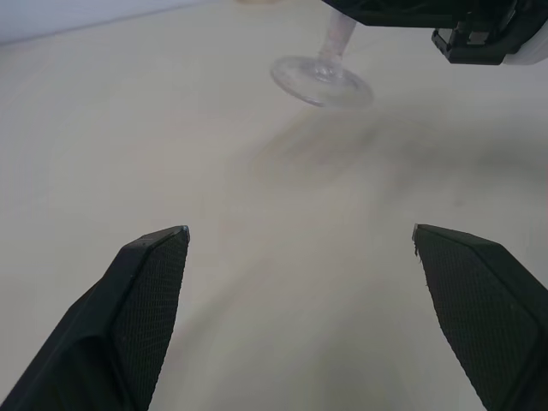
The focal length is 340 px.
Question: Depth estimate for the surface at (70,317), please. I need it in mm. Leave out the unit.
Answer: 62

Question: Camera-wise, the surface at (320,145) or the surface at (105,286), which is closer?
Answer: surface at (105,286)

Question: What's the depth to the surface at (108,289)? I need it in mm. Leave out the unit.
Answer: 65

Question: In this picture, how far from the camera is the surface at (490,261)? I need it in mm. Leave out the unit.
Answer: 71

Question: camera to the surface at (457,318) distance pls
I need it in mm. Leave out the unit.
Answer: 80

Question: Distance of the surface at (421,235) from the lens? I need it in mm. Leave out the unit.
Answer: 100

